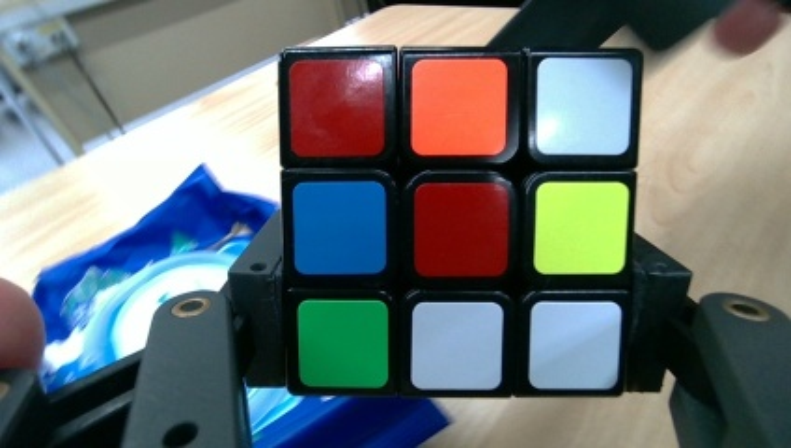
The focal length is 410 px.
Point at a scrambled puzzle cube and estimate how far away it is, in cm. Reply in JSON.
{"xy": [459, 148], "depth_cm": 6.6}
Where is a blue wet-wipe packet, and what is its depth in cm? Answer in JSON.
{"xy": [99, 294], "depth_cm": 20.5}
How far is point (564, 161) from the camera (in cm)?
6.6
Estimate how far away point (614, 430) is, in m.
0.138
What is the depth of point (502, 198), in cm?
6.7
